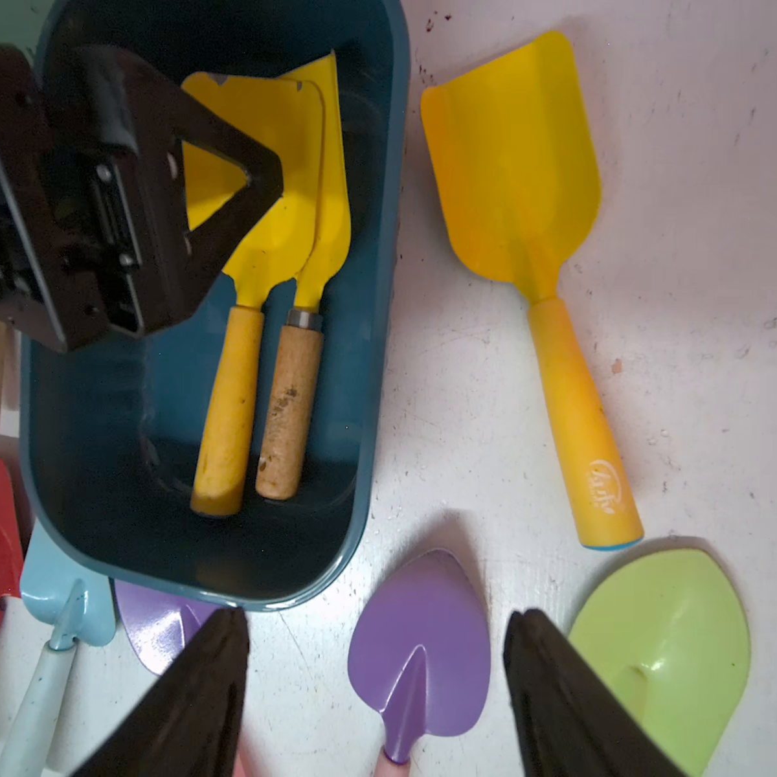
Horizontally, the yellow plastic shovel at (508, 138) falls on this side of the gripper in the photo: right
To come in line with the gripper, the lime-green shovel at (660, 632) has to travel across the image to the left.
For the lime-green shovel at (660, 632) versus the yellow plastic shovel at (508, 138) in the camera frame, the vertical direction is down.
